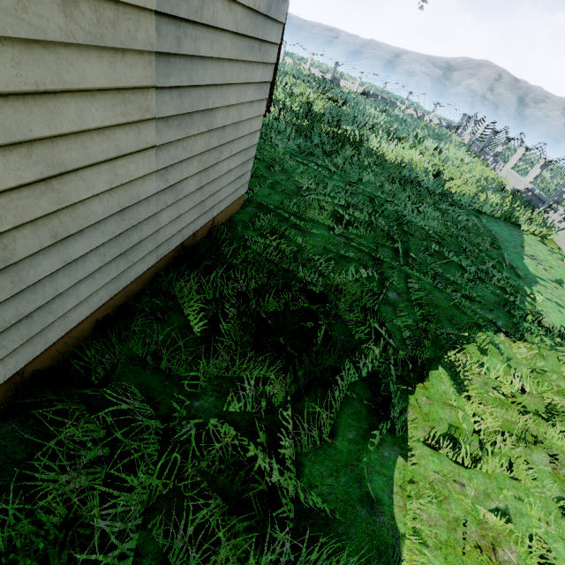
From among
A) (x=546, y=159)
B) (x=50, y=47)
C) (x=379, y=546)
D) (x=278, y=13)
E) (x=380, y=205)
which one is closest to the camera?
(x=50, y=47)

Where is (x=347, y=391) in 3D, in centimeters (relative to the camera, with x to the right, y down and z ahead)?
(83, 139, 360)

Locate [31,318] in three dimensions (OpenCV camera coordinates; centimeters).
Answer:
(-202, 29, 228)

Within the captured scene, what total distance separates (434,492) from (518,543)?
2.79 ft

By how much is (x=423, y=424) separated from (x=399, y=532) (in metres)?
1.28

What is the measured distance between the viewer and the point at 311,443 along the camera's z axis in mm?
2932

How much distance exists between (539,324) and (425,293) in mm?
2727

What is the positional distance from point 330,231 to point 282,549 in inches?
218

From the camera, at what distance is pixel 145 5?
204 centimetres

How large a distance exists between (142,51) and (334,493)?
164 inches

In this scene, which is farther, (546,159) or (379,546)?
(546,159)

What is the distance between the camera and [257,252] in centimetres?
471

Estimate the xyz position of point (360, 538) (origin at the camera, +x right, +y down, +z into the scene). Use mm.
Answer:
(698, 2293, 2525)

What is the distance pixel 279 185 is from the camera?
25.3 ft

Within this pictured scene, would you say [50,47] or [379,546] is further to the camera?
[379,546]

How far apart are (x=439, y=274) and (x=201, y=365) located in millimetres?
5913

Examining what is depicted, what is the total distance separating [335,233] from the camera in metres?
6.62

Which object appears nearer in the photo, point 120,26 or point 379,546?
point 120,26

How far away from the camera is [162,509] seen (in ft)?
7.50

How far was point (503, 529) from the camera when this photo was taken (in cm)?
294

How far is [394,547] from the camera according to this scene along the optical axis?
2.55 meters

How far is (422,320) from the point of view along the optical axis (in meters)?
5.14

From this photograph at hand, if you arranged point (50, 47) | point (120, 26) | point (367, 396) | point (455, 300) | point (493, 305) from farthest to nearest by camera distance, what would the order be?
point (493, 305) → point (455, 300) → point (367, 396) → point (120, 26) → point (50, 47)
